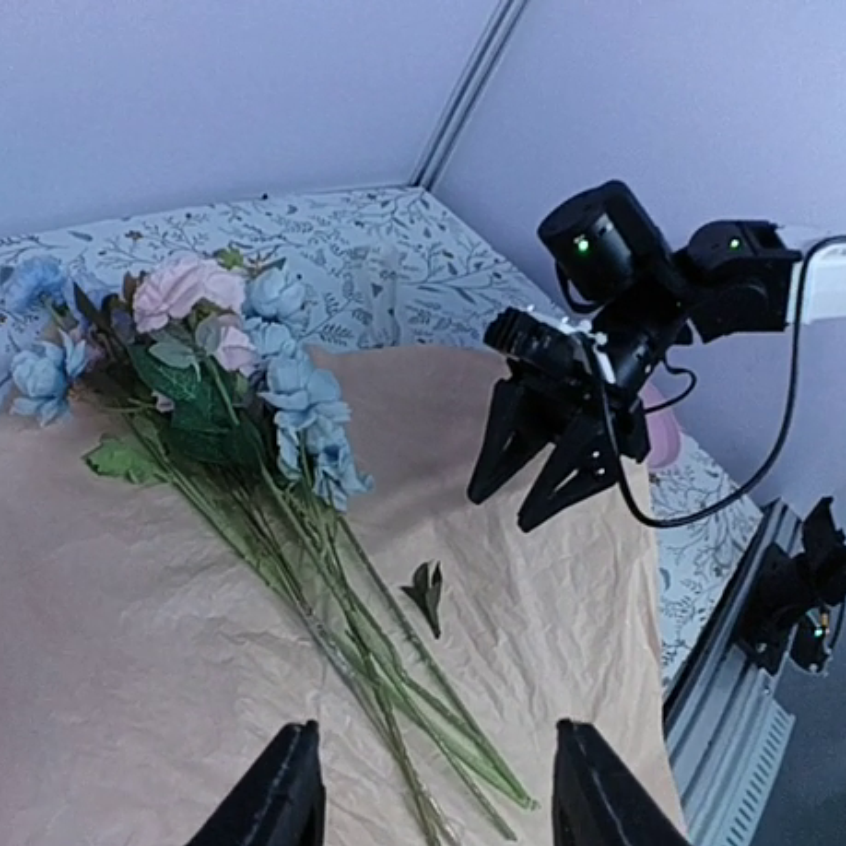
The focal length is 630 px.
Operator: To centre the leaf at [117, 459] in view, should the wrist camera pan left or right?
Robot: left
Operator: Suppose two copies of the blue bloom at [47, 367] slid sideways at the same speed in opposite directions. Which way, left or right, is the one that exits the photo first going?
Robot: left
